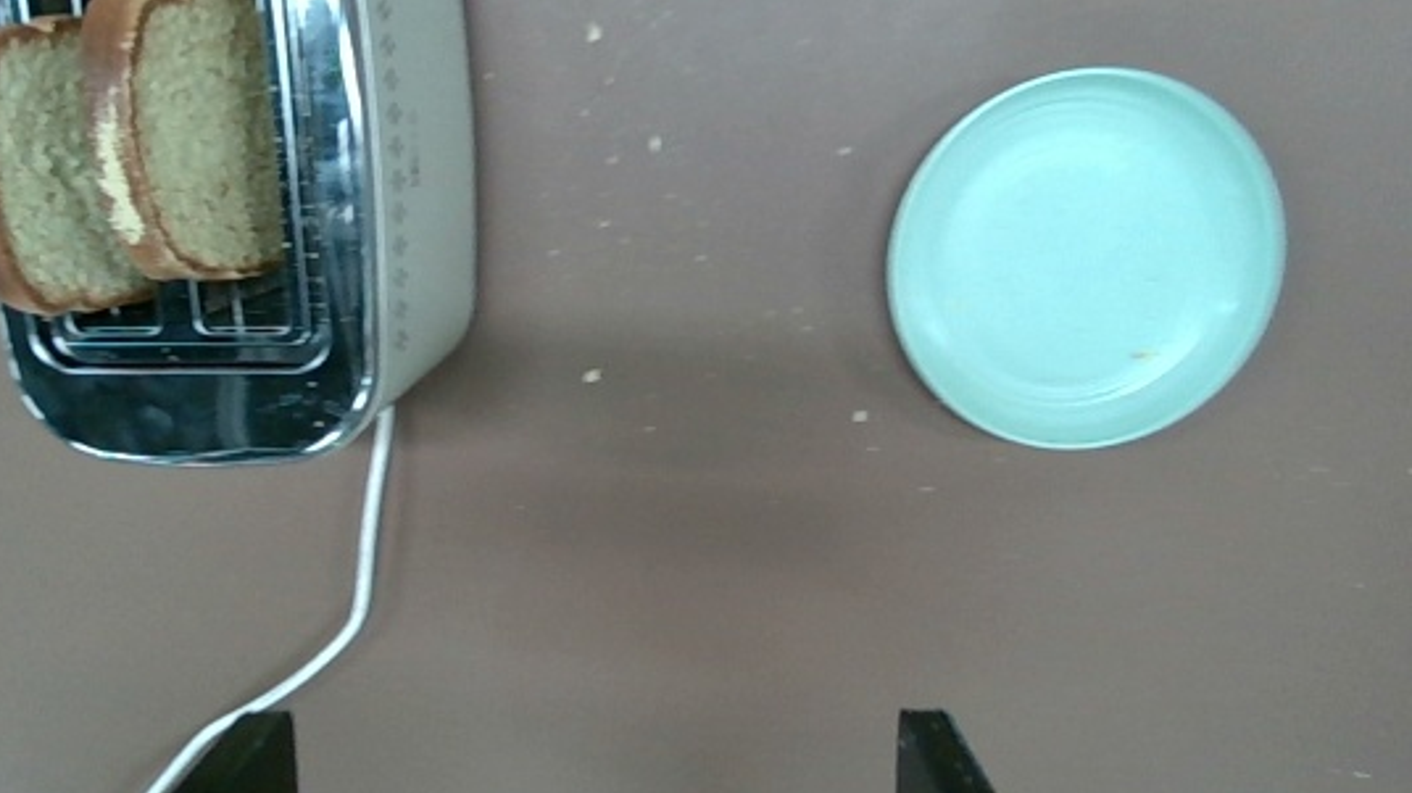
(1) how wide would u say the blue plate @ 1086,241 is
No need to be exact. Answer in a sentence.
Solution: The blue plate @ 1086,241 measures 20 cm across.
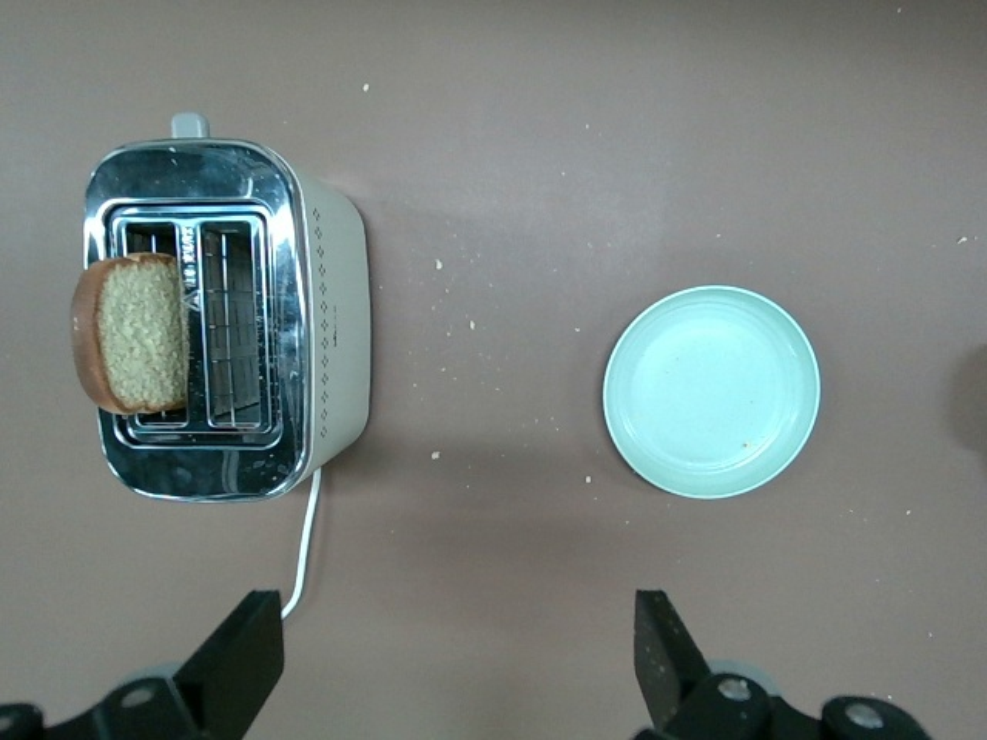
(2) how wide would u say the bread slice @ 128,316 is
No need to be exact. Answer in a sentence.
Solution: The bread slice @ 128,316 measures 7 cm across.
